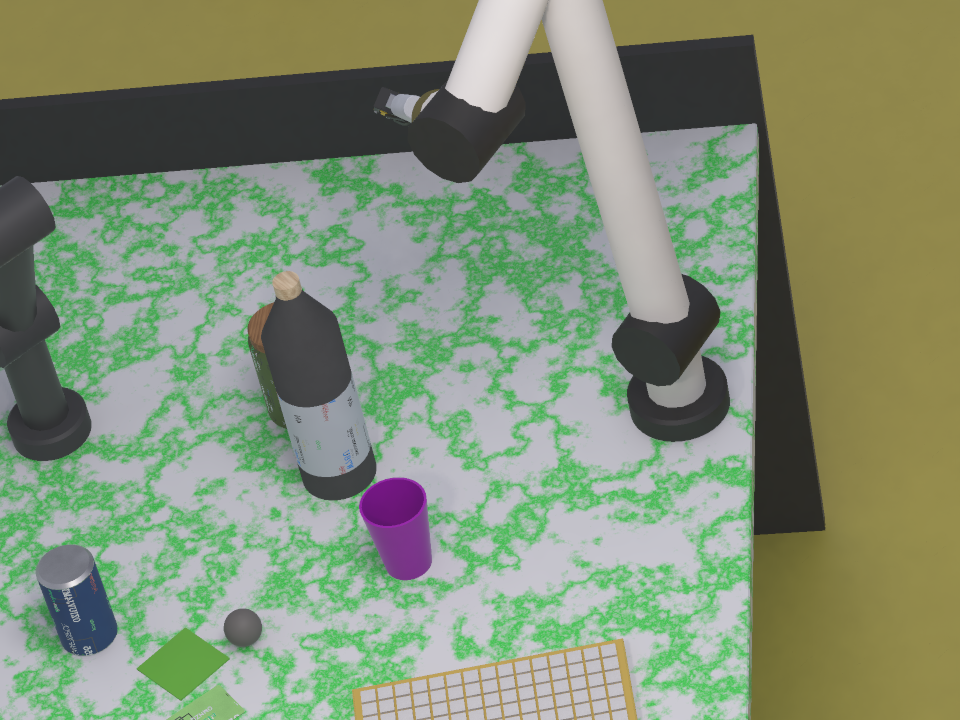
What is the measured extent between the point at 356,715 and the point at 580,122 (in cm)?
68.5

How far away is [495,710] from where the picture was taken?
3.963m

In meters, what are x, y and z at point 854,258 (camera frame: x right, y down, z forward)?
(0.557, -0.151, 5.483)

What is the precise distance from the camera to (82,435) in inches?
172.04

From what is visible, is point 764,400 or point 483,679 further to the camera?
point 764,400

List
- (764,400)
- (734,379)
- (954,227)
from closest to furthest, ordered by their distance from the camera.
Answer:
(734,379) < (764,400) < (954,227)

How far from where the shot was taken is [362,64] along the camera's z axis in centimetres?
599.2

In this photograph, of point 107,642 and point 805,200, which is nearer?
point 107,642

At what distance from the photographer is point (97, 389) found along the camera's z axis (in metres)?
4.444

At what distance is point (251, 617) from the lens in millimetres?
4088

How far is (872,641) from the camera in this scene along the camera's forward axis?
4956mm

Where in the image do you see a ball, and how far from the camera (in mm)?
[242,627], 4081 mm

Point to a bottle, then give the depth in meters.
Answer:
[317,393], 4.125 meters

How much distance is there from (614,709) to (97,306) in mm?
973

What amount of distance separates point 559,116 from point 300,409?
2.140 ft

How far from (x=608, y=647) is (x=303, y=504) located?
449 mm

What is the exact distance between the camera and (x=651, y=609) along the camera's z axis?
405.0cm

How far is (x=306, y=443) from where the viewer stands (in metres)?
4.186

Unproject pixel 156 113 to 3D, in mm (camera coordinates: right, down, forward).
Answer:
(-407, -310, 4637)
